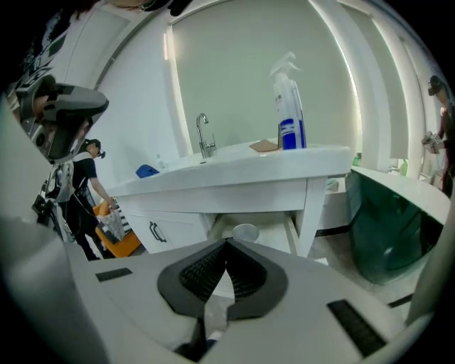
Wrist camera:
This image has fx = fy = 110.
depth from camera for the spot at (215, 179)
A: 103.2 centimeters
B: 47.4 centimeters
C: 21.7 centimeters
D: 225.0 centimeters
C
Estimate the camera's range to the spot at (275, 195).
A: 14.5 centimeters
B: 23.4 centimeters
C: 9.1 centimeters
B
How far apart are the spot at (215, 179) and the spot at (275, 195) in real space, point to point?
A: 14.4 centimeters
B: 7.2 centimeters
A
Give the depth of the spot at (191, 194) relative to the camera.
A: 51.5 centimeters
B: 30.3 centimeters
B
Pick the farther one: the spot at (255, 102) or the spot at (275, 206).
A: the spot at (255, 102)
B: the spot at (275, 206)
A
